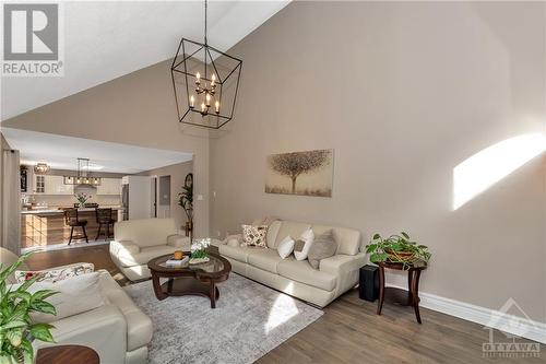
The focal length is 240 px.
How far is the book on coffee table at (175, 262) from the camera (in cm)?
309.0
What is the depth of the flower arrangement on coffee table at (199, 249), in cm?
324.2
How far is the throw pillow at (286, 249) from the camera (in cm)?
356.2
